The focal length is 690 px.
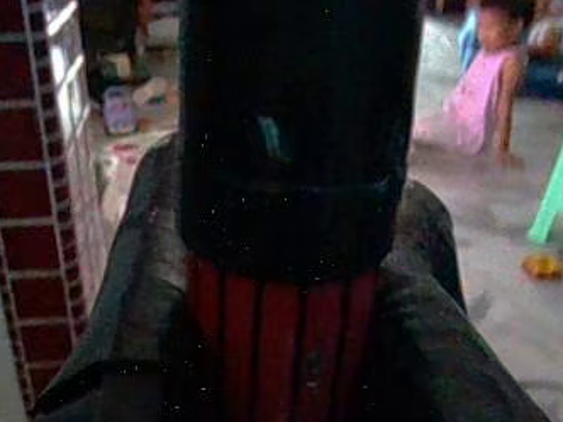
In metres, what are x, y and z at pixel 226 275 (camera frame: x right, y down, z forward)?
(-0.005, 0.006, 0.065)

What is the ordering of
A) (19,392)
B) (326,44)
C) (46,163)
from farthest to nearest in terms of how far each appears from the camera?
(19,392) > (46,163) > (326,44)

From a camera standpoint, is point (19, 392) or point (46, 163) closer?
point (46, 163)

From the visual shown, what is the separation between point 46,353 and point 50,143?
0.20 meters

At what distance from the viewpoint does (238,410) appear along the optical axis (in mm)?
71

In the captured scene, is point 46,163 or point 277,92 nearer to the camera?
point 277,92

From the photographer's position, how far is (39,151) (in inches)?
20.71

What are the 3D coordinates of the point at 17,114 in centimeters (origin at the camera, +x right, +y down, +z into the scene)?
(-20.0, -7.4, 51.1)

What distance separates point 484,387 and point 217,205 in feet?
0.10

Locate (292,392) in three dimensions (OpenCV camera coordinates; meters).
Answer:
(0.001, 0.018, 0.069)

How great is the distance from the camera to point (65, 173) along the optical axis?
0.55 m

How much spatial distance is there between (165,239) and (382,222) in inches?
1.02

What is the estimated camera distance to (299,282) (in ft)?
0.21

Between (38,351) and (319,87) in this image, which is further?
(38,351)

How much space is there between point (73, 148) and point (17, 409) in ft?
0.88

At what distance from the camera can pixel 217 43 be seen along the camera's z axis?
0.06m

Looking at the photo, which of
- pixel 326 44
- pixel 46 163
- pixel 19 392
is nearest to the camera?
pixel 326 44

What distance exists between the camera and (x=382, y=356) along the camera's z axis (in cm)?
7.0

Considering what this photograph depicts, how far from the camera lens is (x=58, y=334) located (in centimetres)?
60.3

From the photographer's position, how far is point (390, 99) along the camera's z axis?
62 mm

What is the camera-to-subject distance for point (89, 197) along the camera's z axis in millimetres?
661
